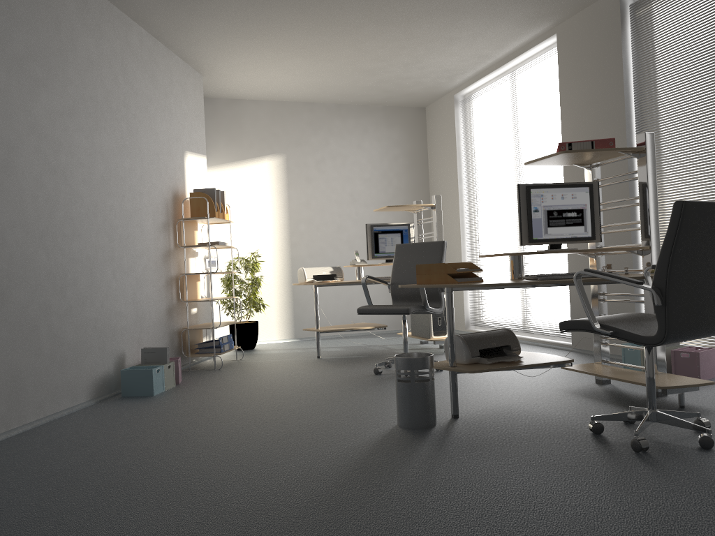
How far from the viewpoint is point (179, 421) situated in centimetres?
361

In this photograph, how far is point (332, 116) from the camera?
7917mm

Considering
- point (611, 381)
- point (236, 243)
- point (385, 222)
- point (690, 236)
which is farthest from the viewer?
point (385, 222)

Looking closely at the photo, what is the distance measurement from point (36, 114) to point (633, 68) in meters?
4.37

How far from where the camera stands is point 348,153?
7.98 meters

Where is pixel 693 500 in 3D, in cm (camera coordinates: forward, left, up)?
(208, -113, -78)

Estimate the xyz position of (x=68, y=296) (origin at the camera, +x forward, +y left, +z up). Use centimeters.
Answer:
(406, 190, -19)

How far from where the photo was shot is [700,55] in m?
4.34

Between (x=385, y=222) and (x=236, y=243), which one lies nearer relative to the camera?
(x=236, y=243)

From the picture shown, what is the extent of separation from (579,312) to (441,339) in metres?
1.28

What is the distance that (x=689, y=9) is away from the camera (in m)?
4.41

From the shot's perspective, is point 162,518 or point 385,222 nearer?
point 162,518

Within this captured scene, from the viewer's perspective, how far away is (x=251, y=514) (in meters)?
2.15

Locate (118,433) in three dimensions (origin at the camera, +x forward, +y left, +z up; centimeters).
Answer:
(340, 131, -91)

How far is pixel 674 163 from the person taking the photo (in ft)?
15.0

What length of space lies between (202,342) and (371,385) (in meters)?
2.16

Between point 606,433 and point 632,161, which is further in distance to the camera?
point 632,161

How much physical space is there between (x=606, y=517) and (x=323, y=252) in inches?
239

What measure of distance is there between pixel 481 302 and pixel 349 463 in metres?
4.91

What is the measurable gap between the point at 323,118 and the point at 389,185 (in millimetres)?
1209

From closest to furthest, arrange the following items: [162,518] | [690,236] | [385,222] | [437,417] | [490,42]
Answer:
[162,518] → [690,236] → [437,417] → [490,42] → [385,222]

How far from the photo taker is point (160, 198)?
549 cm

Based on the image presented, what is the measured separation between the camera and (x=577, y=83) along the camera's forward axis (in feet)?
17.9
